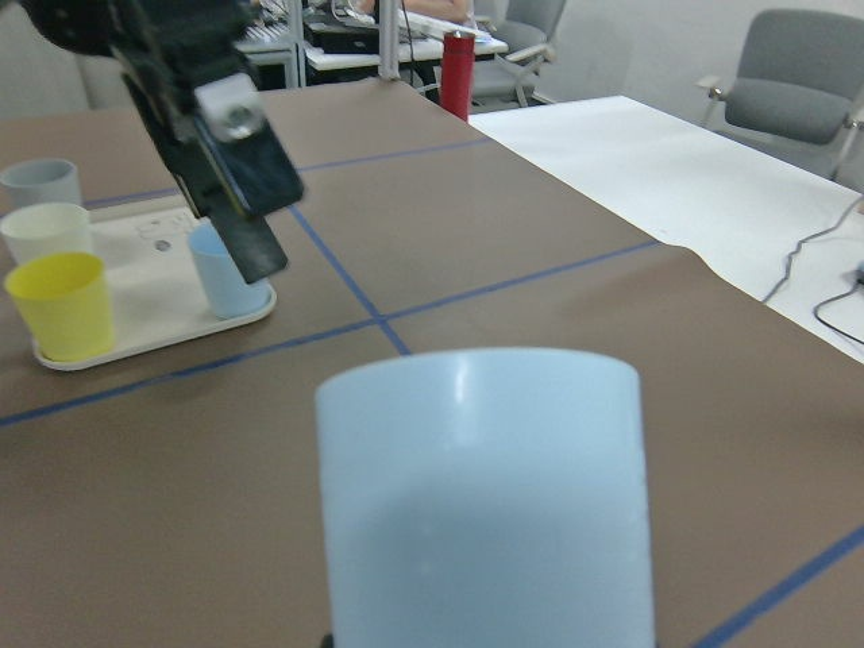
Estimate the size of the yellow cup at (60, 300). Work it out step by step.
Real span ~ 9.8 cm
Opposite edges: (49, 255), (75, 361)
Span in pixels = sqrt((75 - 49)**2 + (361 - 255)**2) = 109 px
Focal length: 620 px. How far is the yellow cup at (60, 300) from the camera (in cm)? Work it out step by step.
Distance = focal length * real span / span in pixels = 620 * 9.8 / 109 = 55.7 cm
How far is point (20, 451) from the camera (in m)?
0.485
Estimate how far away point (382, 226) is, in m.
0.811
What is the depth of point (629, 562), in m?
0.115
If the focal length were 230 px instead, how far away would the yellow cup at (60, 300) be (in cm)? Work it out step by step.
Distance = focal length * real span / span in pixels = 230 * 9.8 / 109 = 20.7 cm
